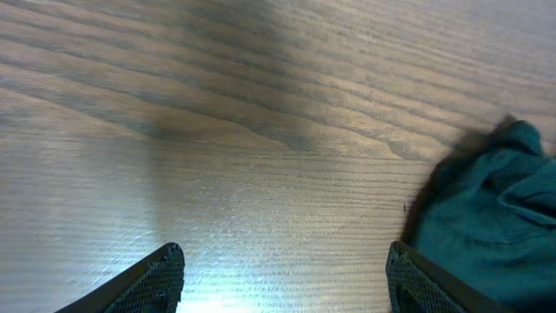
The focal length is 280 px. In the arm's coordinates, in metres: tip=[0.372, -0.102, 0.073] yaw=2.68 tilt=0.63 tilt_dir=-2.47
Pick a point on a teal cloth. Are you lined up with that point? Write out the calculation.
Teal cloth: pixel (485, 233)
Going straight down, the gripper lands at: (238, 225)
Offset right in the picture ≈ 0.191 m
Offset up in the picture ≈ -0.011 m
Picture right, in the arm's axes = (cos(yaw), sin(yaw)) = (cos(2.68), sin(2.68)) = (-0.895, 0.445)
Picture up, in the arm's axes = (-sin(yaw), cos(yaw)) = (-0.445, -0.895)
Move = offset right · picture right + offset up · picture up = 0.191 · (-0.895, 0.445) + (-0.011) · (-0.445, -0.895) = (-0.166, 0.095) m
Goal = tip + move = (0.372, -0.102) + (-0.166, 0.095) = (0.206, -0.007) m
Length of the move = √((-0.166)² + 0.095²) = 0.191 m
Lined up (within 0.02 m)? 0.191 ≥ 0.02, so no
